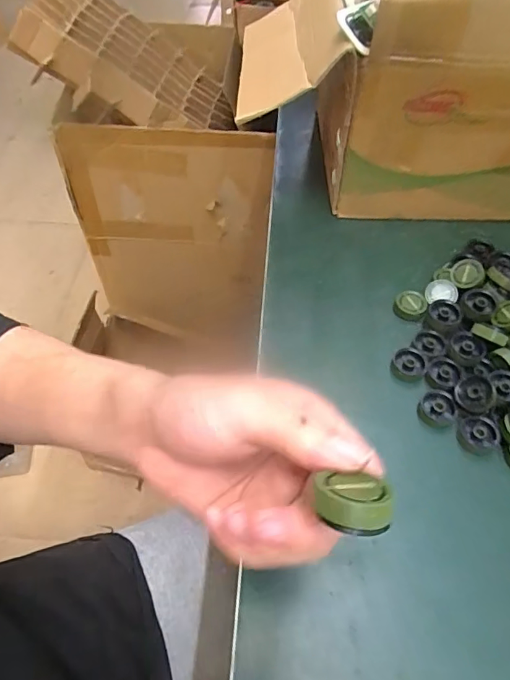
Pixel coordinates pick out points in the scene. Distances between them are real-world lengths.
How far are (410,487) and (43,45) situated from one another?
0.71 meters

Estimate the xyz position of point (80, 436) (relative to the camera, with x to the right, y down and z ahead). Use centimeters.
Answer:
(-9.7, 5.4, 26.0)

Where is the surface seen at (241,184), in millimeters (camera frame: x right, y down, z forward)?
(-24, -269, 808)

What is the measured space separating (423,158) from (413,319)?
5.65 inches

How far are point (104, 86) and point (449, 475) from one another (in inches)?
28.09

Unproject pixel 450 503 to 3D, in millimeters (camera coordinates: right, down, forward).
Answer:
(127, 107, 305)

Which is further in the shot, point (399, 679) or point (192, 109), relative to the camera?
point (192, 109)

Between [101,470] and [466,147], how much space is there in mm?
969

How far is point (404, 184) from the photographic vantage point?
0.43m

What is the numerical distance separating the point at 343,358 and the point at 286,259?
0.12 m

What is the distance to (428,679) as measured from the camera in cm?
24.5

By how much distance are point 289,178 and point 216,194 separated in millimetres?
337

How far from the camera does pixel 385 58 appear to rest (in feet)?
1.11

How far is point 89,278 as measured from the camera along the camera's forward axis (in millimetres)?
1501

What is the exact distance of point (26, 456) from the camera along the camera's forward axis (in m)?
1.06

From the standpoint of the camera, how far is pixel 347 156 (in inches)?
16.50

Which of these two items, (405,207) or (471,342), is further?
(405,207)

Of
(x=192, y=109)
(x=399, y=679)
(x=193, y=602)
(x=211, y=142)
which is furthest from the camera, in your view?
(x=192, y=109)

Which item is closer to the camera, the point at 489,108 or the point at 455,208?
the point at 489,108

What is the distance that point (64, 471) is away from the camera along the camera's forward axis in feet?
3.49

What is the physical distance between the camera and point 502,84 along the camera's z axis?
0.35 meters

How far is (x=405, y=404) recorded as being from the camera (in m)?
0.35

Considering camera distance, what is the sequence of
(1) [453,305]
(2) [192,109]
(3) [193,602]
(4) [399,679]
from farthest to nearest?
(2) [192,109] → (3) [193,602] → (1) [453,305] → (4) [399,679]
